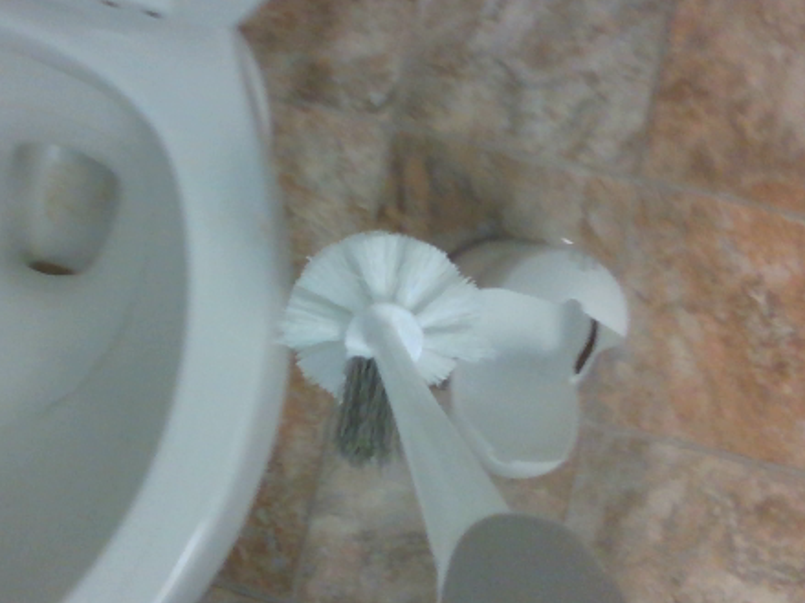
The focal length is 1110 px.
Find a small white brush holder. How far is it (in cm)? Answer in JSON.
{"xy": [556, 306], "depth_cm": 73.4}
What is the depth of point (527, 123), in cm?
89.3
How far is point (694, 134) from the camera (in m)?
0.886
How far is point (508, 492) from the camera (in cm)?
88.0
